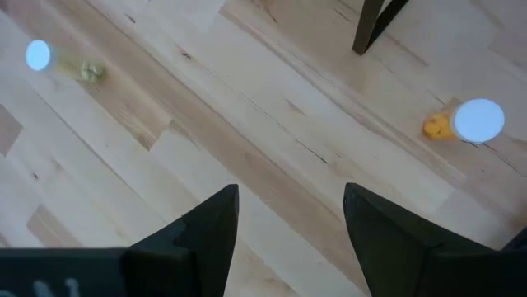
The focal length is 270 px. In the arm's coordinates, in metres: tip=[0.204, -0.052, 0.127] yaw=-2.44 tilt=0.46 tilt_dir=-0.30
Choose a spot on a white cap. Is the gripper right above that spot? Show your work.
White cap: at (478, 120)
Where the gripper would land: (317, 174)
Error right in the picture ~ 0.101 m
Error up in the picture ~ 0.039 m
Picture right, in the arm's axes = (cos(yaw), sin(yaw)) = (cos(-2.44), sin(-2.44)) = (-0.764, -0.645)
Picture up, in the arm's axes = (-sin(yaw), cos(yaw)) = (0.645, -0.764)
Move = error right * picture right + error up * picture up = 0.101 * (-0.764, -0.645) + 0.039 * (0.645, -0.764) = (-0.052, -0.095) m
New position = tip + move = (0.204, -0.052) + (-0.052, -0.095) = (0.152, -0.147) m
Distance to move = sqrt((-0.052)**2 + (-0.095)**2) = 0.108 m
Lined up (within 0.02 m)? 0.108 >= 0.02, so no
